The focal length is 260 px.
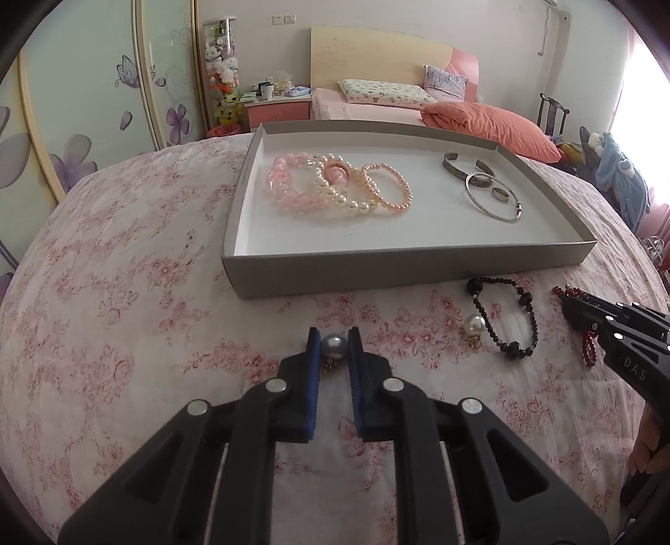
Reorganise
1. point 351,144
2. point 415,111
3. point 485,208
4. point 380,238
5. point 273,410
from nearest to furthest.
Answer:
point 273,410 < point 380,238 < point 485,208 < point 351,144 < point 415,111

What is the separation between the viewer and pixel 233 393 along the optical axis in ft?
0.353

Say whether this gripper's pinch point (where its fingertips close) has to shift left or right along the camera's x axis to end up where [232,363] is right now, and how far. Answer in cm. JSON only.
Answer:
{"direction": "left", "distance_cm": 5.1}

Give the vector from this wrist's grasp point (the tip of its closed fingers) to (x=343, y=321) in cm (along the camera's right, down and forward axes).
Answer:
(0.6, -0.9, 0.6)

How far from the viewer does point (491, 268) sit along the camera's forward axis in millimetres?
150

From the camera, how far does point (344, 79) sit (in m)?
1.519

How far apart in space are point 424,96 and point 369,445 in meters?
1.966

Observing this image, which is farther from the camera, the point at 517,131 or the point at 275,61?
the point at 275,61

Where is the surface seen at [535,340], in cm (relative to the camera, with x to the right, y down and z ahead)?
(13.1, 4.3, 12.5)

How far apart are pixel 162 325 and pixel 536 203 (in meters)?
0.380

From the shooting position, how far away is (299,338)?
0.424ft

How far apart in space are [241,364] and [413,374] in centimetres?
8.7

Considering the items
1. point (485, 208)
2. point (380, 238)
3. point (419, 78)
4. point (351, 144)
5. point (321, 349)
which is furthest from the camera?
point (419, 78)

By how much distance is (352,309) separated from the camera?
0.465 feet

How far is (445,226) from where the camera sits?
191 mm

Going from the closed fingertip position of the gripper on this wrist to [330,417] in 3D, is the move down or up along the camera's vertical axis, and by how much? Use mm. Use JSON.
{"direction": "down", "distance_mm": 31}

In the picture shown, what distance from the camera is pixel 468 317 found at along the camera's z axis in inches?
5.32

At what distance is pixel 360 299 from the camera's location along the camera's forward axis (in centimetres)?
14.6

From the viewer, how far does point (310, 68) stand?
1482mm

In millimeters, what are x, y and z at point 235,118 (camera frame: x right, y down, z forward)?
(-741, -1164, 1580)

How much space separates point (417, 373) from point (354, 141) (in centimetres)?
25.0

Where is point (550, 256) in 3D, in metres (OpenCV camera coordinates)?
(0.173, -0.014, 0.151)

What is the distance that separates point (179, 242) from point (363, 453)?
184 mm

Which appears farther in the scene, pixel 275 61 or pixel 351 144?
pixel 275 61

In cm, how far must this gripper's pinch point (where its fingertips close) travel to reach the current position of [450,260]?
7.9

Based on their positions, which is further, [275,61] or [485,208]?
[275,61]

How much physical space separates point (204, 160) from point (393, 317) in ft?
0.898
